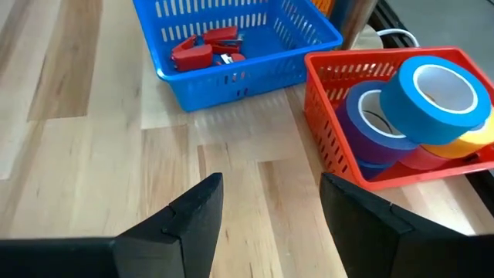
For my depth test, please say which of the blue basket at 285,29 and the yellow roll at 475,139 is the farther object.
blue basket

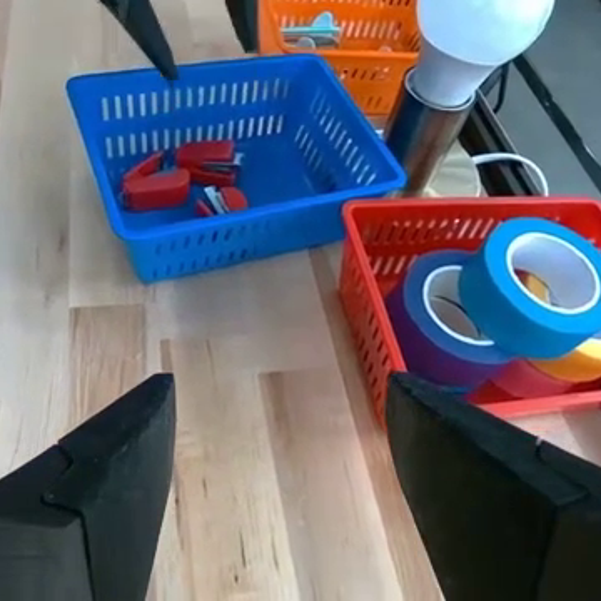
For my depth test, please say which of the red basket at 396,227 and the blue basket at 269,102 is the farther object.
blue basket

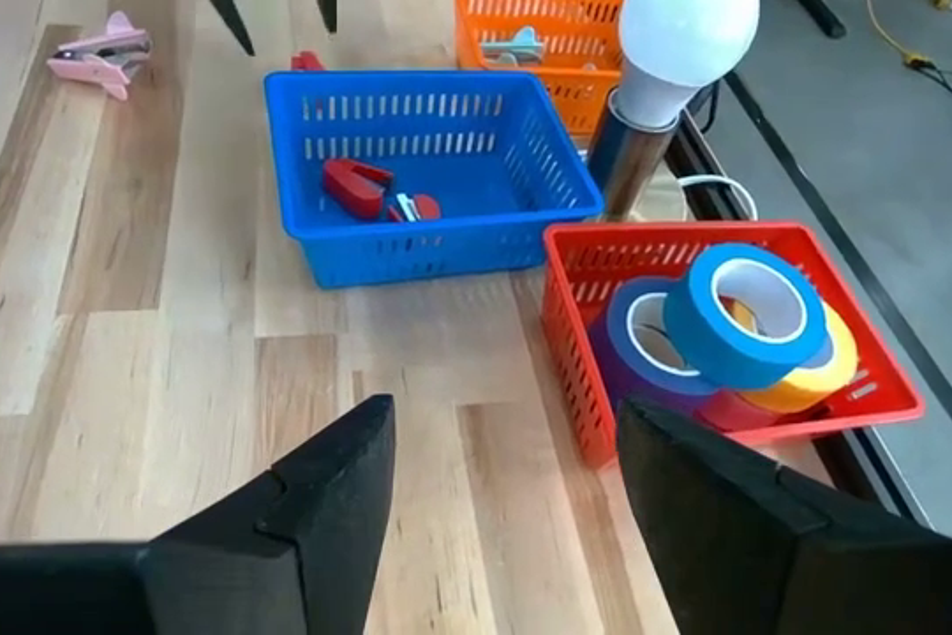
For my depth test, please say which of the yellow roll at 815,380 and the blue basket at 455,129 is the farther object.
blue basket

